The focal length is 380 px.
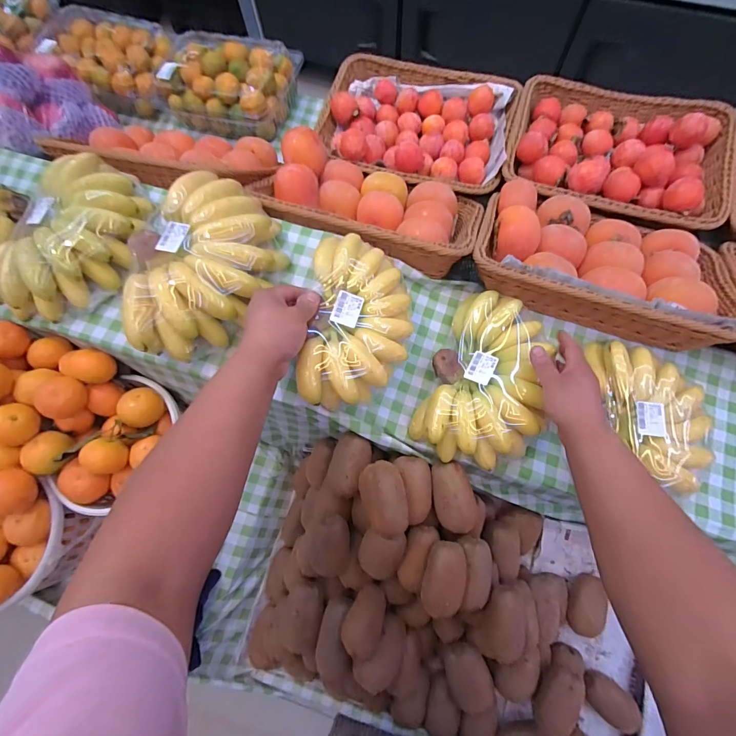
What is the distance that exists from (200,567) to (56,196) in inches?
17.68

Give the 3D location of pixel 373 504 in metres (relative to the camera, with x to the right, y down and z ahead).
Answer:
(0.007, 0.156, 0.436)

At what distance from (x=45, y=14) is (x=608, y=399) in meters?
1.10

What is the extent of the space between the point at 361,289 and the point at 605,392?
12.30 inches

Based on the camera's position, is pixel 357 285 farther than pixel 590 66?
No

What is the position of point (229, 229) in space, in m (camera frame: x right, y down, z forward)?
(-0.168, -0.168, 0.462)

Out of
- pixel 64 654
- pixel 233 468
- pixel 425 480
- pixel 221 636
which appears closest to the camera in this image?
pixel 64 654

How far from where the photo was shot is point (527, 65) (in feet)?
3.76

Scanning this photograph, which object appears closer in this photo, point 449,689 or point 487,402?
point 487,402

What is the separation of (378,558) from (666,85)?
145.9cm

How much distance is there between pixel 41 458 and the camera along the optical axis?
43.7 centimetres

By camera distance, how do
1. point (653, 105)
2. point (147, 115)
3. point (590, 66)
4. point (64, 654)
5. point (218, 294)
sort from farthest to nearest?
point (590, 66) > point (147, 115) > point (653, 105) > point (218, 294) > point (64, 654)

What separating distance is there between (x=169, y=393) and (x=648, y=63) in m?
1.47

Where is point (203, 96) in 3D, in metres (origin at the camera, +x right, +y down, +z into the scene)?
(-0.282, -0.464, 0.652)

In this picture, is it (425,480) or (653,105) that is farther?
(653,105)

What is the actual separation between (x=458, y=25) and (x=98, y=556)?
1499 millimetres

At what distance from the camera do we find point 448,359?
48.7 cm

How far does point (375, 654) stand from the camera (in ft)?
1.53

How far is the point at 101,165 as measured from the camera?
484mm

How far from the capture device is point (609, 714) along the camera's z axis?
1.583 feet

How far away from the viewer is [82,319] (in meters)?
0.46

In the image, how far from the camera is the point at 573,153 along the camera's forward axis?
0.59 metres

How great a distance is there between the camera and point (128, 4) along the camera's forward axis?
50.90 inches
